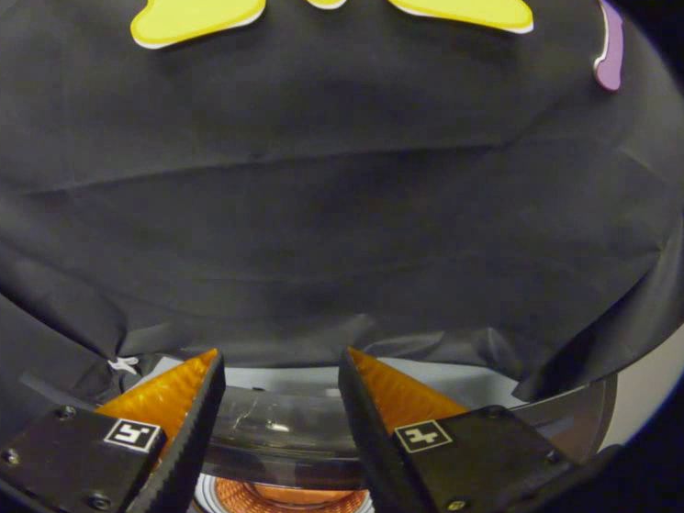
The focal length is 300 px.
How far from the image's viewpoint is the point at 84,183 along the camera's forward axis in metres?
0.285

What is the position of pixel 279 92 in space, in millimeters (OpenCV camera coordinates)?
(-52, -176, 232)

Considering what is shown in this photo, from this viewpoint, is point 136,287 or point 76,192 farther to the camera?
point 136,287

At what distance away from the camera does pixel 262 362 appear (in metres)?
0.958

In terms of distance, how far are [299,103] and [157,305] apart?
26.38 inches

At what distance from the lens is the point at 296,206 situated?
376 millimetres

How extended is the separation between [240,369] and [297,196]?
0.909 metres

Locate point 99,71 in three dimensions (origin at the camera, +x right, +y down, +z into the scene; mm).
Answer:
(-236, -219, 160)

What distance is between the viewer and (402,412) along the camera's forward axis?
95mm

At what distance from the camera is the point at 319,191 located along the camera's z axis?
0.355m

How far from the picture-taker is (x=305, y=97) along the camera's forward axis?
0.241 m

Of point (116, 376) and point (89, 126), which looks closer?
point (89, 126)

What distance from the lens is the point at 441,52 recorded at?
7.91 inches

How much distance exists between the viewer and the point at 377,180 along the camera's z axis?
13.66 inches

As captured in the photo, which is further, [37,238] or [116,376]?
[116,376]

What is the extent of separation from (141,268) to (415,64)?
588 millimetres

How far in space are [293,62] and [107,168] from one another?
0.277 metres
